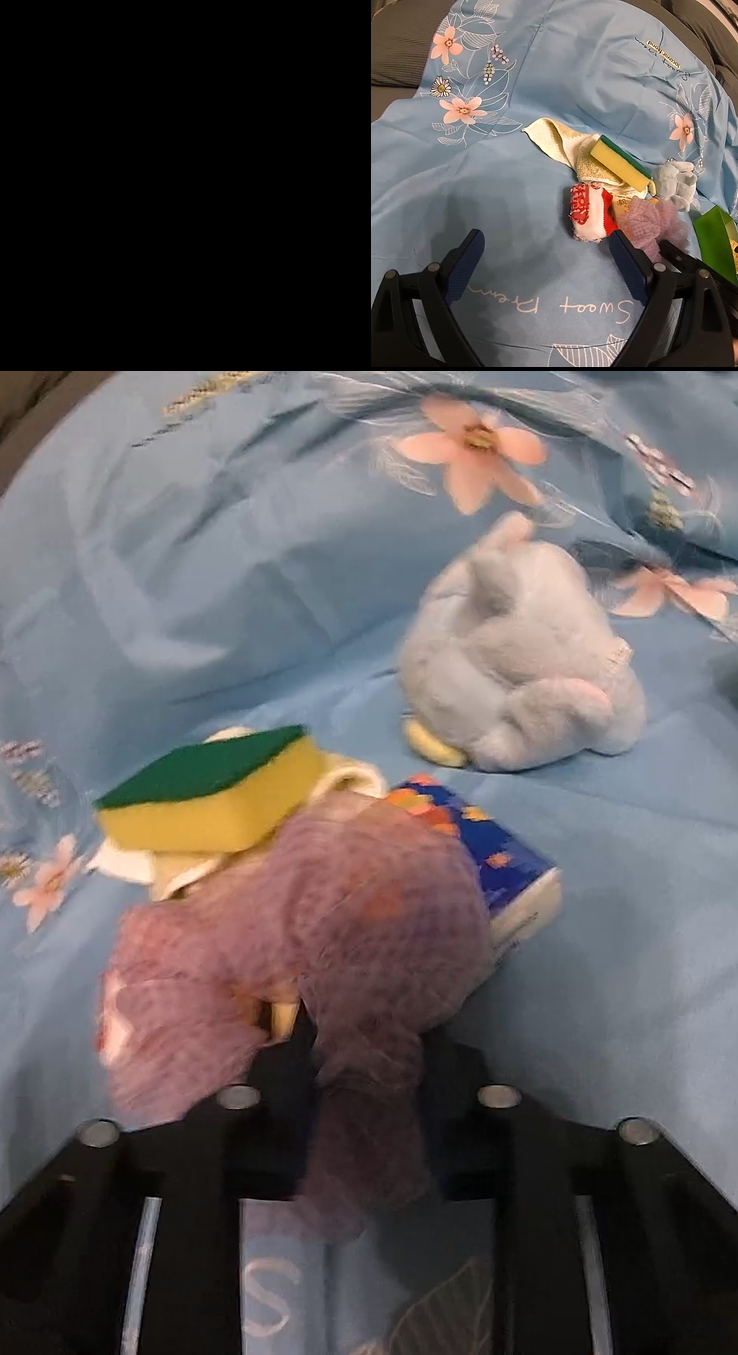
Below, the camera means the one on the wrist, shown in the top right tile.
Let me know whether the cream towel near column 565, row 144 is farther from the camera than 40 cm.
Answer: no
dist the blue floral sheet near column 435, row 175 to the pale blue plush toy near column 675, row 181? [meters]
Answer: 0.380 m
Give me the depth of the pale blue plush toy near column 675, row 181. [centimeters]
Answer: 26.3 cm
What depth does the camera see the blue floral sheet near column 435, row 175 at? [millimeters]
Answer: 178 mm
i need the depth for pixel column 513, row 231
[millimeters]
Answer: 179 mm
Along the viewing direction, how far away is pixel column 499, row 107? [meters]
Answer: 0.349 m
